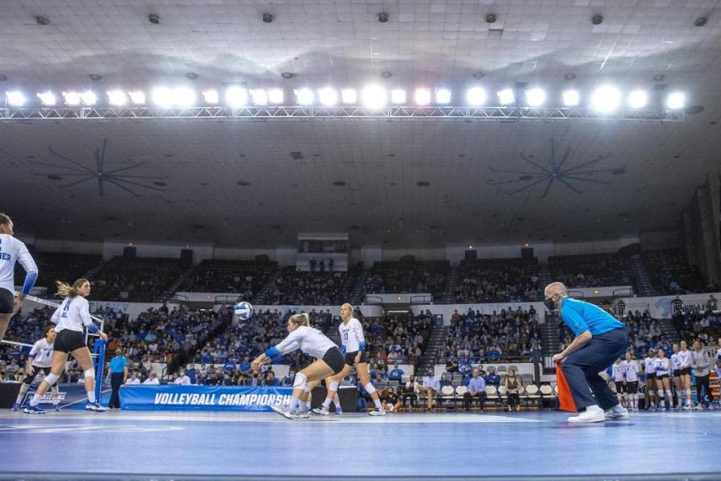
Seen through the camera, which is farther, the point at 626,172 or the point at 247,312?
the point at 626,172

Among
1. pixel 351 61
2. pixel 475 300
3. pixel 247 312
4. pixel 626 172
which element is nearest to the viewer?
pixel 351 61

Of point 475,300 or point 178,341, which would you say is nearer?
point 178,341

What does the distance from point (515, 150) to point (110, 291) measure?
24.1 meters

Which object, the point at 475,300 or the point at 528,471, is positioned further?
the point at 475,300

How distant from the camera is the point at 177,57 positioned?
15.1 meters

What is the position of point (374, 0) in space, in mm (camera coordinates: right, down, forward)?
(317, -5510, 12648)

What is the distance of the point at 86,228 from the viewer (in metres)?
32.9

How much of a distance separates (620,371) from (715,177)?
43.5ft

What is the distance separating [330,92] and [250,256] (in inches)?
926

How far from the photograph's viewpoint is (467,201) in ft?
89.5

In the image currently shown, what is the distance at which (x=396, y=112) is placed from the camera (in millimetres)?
16453

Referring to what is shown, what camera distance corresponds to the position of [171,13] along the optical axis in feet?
43.6

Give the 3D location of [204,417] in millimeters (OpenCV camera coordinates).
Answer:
(-2229, 2522, 7828)

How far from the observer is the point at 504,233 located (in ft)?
110

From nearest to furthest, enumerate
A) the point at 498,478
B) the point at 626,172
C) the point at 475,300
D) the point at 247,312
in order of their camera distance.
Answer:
the point at 498,478 < the point at 247,312 < the point at 626,172 < the point at 475,300

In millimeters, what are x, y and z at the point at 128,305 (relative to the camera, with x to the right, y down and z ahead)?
(-13063, 3650, 30879)

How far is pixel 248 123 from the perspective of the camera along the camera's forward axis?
1889 centimetres

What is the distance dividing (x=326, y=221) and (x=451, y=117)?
1645 cm

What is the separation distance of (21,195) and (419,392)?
21.7m

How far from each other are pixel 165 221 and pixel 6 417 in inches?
1010

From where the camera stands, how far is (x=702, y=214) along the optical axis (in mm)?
25462

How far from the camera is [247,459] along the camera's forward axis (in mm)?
2120
